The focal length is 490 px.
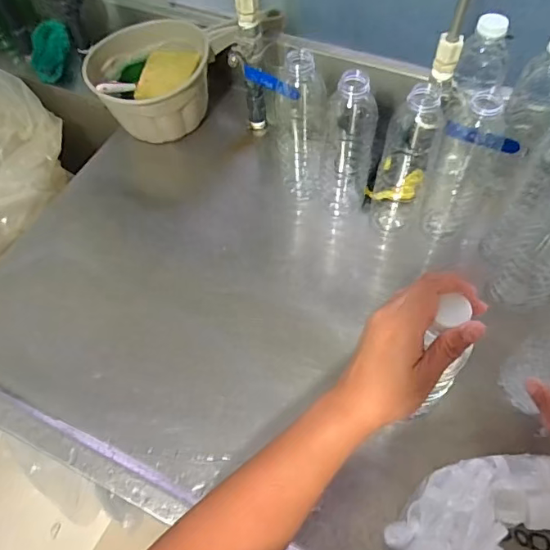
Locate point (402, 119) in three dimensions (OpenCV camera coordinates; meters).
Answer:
(0.132, -0.161, 0.507)

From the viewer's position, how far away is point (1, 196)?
2.277 ft

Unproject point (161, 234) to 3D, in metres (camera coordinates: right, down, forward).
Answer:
(-0.158, -0.056, 0.681)

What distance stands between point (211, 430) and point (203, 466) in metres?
0.037

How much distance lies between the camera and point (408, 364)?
1.122ft

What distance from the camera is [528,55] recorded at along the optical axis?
647 millimetres

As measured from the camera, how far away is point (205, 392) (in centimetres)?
55.5

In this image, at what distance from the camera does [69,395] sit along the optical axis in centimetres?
55.6

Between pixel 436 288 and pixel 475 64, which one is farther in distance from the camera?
pixel 475 64

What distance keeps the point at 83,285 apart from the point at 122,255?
2.48 inches

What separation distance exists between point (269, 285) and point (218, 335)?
0.091m

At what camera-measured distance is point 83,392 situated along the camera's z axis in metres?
0.558

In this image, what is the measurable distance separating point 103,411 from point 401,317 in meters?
0.365

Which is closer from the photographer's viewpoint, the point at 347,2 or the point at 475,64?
the point at 475,64

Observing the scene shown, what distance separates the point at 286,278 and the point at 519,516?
0.354 meters

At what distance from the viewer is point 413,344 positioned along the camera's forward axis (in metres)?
0.342

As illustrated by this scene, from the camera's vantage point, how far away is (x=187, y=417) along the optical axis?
21.12 inches

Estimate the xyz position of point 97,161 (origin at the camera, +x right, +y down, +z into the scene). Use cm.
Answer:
(-27.2, -17.4, 75.2)

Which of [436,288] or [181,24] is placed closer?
[436,288]

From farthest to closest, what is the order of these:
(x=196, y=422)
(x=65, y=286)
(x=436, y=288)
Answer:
(x=65, y=286)
(x=196, y=422)
(x=436, y=288)

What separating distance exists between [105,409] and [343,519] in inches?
10.96

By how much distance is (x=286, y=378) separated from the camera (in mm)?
547

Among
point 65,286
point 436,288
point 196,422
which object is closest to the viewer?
point 436,288
